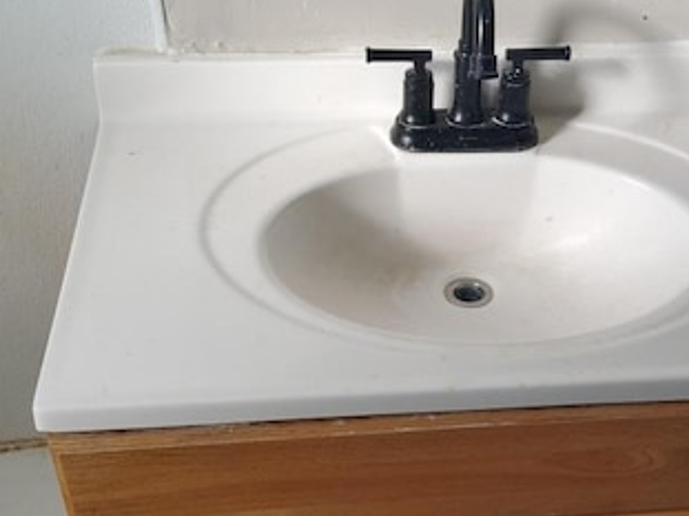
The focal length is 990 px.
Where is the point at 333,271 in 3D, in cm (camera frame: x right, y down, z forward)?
(-1, 1, 95)

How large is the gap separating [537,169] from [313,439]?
0.41 meters

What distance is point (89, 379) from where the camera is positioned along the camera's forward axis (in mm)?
726

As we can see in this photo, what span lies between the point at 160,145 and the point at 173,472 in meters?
0.38

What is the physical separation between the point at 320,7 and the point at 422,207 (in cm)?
22

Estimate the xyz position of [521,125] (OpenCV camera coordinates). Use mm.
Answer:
(177, -132, 985)

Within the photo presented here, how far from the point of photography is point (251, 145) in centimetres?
100

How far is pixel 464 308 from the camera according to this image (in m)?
0.95

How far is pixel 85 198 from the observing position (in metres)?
0.92

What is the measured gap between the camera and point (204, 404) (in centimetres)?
71

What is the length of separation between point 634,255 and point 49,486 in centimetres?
77

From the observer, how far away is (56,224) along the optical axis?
1.12 m

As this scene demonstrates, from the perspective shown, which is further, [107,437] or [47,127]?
[47,127]

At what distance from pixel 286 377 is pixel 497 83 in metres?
0.43

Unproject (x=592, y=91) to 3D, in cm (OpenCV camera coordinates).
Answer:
(26, -18, 105)

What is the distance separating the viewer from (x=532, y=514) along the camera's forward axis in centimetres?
81

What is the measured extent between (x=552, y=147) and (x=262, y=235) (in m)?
0.32

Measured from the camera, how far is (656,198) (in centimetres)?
94

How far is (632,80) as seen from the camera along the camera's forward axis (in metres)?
1.05

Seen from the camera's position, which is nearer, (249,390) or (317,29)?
(249,390)
